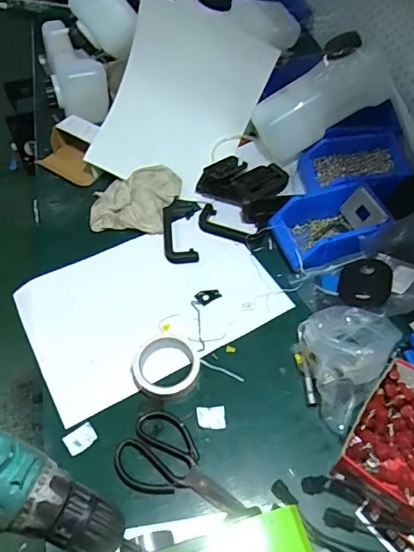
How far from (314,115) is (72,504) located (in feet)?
2.648

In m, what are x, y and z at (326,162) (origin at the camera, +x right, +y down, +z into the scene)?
(0.236, -0.223, 0.932)

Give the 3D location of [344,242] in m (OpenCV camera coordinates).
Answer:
(0.227, -0.055, 0.785)

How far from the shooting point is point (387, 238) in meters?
0.802

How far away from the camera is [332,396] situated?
2.123ft

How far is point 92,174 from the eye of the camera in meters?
0.960

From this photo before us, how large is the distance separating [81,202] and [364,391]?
608mm

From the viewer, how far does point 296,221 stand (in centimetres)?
86.3

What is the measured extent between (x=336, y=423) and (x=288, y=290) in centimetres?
23.7

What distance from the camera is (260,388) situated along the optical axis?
0.698 meters

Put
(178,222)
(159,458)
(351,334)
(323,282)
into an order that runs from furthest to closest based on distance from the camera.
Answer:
1. (178,222)
2. (323,282)
3. (351,334)
4. (159,458)

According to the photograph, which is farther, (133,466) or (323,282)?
(323,282)

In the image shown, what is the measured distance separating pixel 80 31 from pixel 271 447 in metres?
0.900

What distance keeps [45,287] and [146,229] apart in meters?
0.203

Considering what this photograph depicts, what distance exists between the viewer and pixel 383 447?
0.616 m

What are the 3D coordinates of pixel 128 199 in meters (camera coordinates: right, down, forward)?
(-0.148, -0.143, 0.894)

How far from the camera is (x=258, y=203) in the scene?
0.861m

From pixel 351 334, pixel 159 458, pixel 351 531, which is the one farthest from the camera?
pixel 351 334

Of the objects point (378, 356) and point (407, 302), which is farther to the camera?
point (407, 302)

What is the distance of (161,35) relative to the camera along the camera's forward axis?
996mm

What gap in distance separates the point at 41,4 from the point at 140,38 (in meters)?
0.434

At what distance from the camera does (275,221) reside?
84.5 cm
